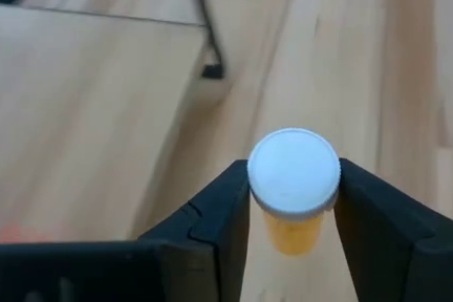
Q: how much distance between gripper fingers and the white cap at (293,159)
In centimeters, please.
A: 1.7 cm in a straight line.
